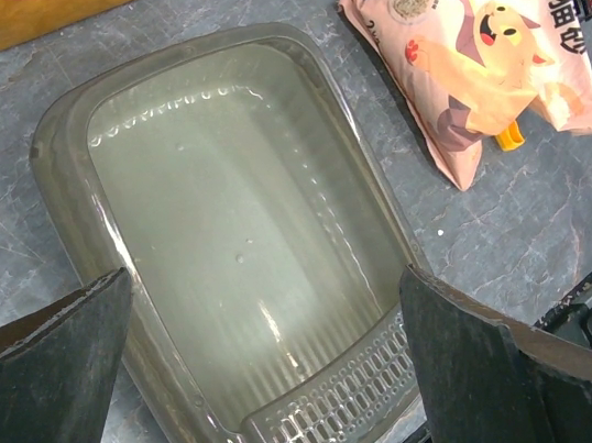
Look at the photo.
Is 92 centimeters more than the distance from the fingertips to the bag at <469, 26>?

Yep.

